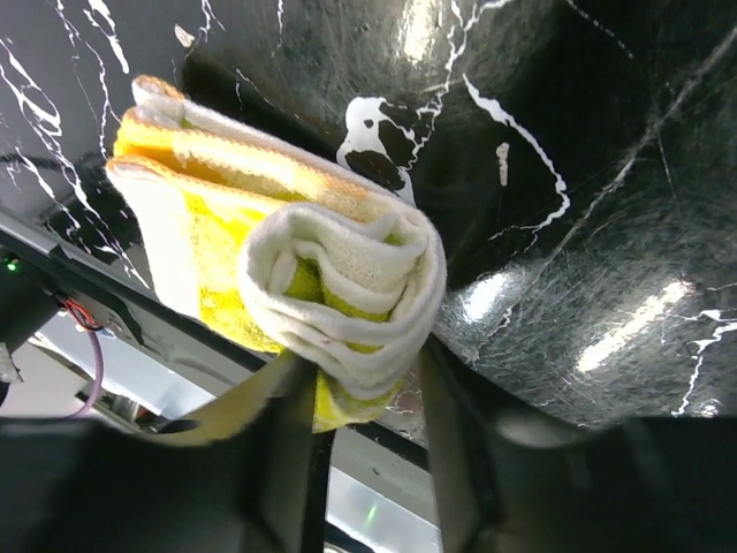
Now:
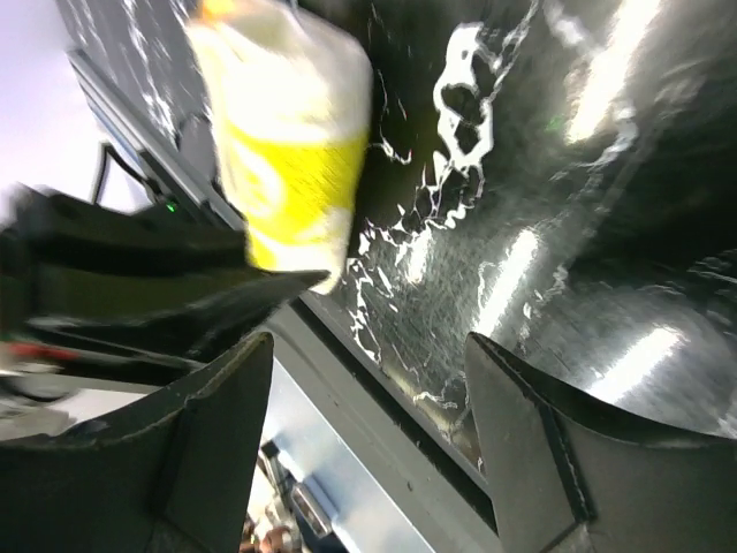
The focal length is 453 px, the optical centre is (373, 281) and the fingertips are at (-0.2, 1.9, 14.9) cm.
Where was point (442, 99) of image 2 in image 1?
[349, 164]
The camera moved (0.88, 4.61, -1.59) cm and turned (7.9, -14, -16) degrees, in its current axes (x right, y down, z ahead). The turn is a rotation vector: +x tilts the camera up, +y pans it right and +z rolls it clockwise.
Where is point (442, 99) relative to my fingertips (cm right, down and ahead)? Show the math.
In image 1: (349, 164)
Lens distortion: small
With the camera's turn undone = (349, 164) rotated by (-7.9, 14, 16) degrees = (484, 240)
Shift in y = 240 − 99 = 141 px
Pixels from centre = 240 − 281 = -41 px
Depth = (focal length × move down − pixels from centre × move ahead) / shift = (453 × 4.61 − (-41) × (-1.59)) / 141 = (2088.33 − 65.19) / 141 = 2023.14 / 141 = 14.3 cm
Right of the camera = (x − centre x) × depth / focal length = (442 − 373) × 14.3 / 453 = 2.2 cm
Down from the camera = (y − centre y) × depth / focal length = (99 − 281) × 14.3 / 453 = -5.7 cm
Offset = (right, down, depth) − fingertips = (2.2, -5.7, 14.3) − (-0.2, 1.9, 14.9) = (2.4, -7.6, -0.6) cm
If I closed now, would that point be between the fingertips? no
